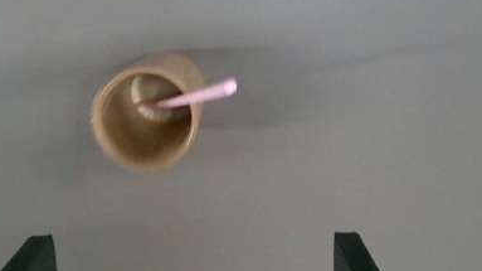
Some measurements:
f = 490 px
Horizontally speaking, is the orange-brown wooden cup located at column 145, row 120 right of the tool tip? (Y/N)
N.

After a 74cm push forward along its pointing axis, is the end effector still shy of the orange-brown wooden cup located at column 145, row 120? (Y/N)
N.

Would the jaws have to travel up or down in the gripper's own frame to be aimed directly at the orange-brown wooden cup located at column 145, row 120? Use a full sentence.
To aim directly at the orange-brown wooden cup located at column 145, row 120, the end effector must shift, in its own frame, down.

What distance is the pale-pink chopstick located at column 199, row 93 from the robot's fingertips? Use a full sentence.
The distance separating the pale-pink chopstick located at column 199, row 93 from the fingertips is 8.8in.

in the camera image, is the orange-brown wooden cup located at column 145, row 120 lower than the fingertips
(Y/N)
N.

